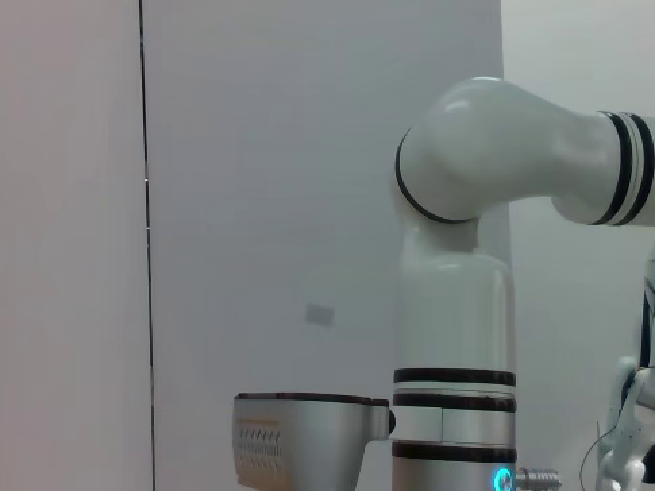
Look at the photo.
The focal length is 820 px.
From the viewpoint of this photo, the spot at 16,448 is 69 cm away.
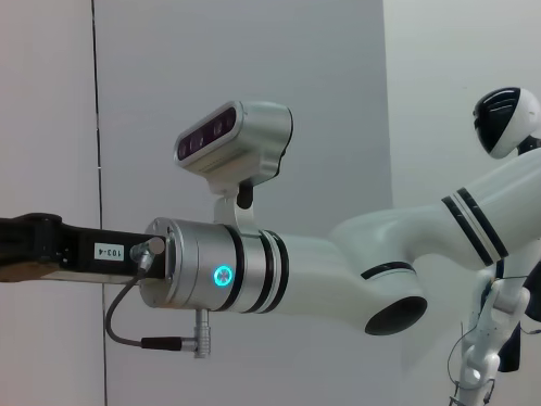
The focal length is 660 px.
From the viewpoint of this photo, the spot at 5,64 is 73 cm away.
